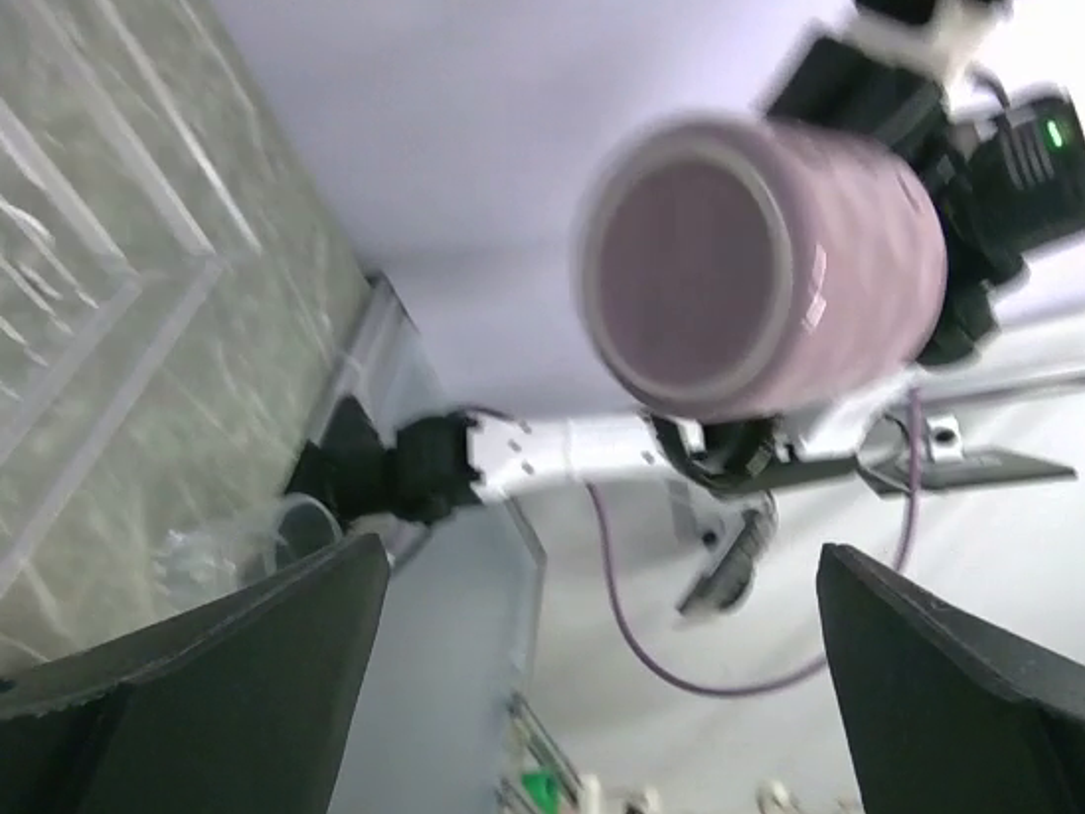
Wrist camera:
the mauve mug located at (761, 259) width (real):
7.7cm.
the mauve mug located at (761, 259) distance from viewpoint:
19.7cm.
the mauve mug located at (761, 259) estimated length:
12.0cm.
